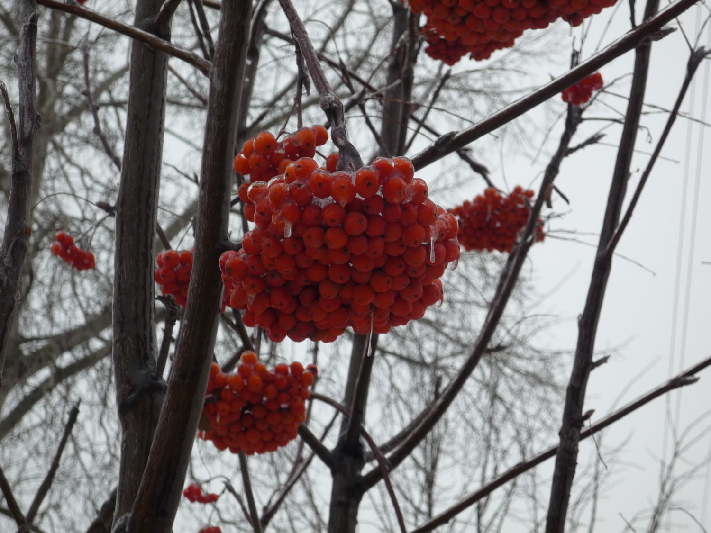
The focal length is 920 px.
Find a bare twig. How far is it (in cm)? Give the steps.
Position in the image: (96, 114)
Edges: (83, 45), (116, 167)
Size in pixels = sqrt((116 - 83)**2 + (167 - 45)**2) = 126 px
Real size ~ 12.5 cm
Distance from the camera = focal length * real size / size in pixels = 920 * 12.5 / 126 = 91.3 cm
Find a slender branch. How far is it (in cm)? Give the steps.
Position in the image: (491, 318)
Edges: (369, 485), (579, 110)
Size in pixels = sqrt((579 - 369)**2 + (485 - 110)**2) = 430 px
Real size ~ 39.9 cm
Distance from the camera = focal length * real size / size in pixels = 920 * 39.9 / 430 = 85.4 cm
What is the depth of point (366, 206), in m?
0.524
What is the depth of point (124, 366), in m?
0.669
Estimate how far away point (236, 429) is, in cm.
81.9
